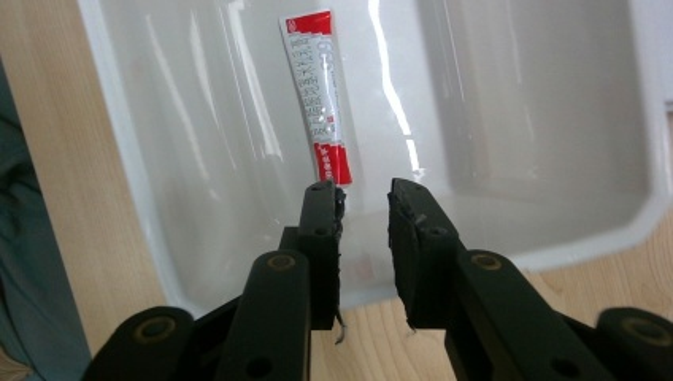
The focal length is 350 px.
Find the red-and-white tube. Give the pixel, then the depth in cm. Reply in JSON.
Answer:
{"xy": [318, 96], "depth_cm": 23.2}

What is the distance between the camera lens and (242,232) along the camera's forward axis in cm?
24.3

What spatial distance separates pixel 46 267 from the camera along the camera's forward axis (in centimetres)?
30.4

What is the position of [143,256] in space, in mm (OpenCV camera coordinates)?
(-136, 47, 243)

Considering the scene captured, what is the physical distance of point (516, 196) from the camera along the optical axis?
237 mm

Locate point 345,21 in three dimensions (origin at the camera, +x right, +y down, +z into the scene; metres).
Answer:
(0.006, -0.112, 0.228)

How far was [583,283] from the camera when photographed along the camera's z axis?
0.809 ft

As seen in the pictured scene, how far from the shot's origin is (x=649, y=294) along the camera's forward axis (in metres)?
0.247

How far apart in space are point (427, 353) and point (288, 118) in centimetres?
19.7

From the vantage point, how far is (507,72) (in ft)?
0.759

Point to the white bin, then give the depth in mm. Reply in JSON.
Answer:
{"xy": [156, 162], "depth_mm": 236}

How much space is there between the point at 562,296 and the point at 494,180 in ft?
0.328

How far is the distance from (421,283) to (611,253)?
244 mm

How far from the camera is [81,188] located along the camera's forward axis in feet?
0.782

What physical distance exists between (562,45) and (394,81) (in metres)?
0.115

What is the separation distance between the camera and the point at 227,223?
0.242 meters
